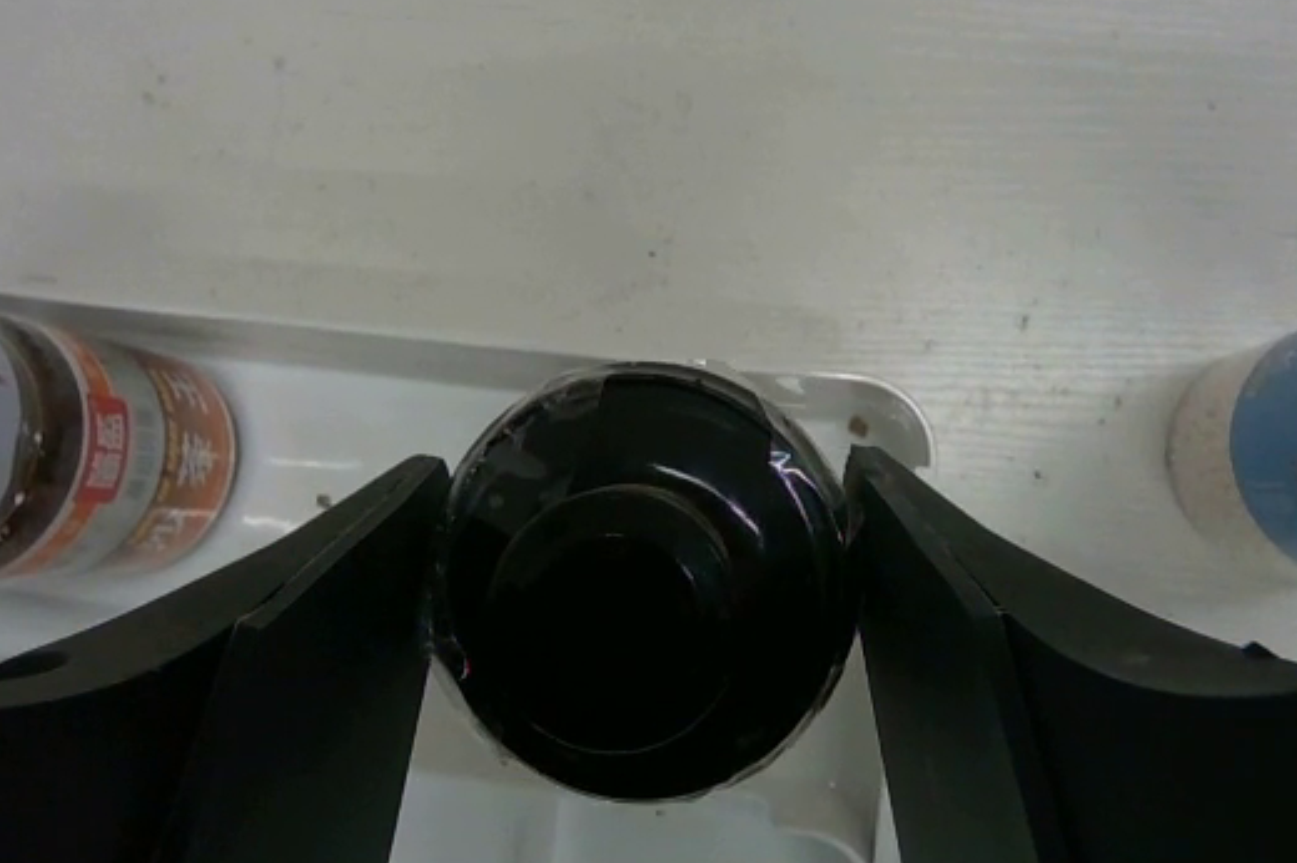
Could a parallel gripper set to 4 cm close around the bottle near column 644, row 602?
no

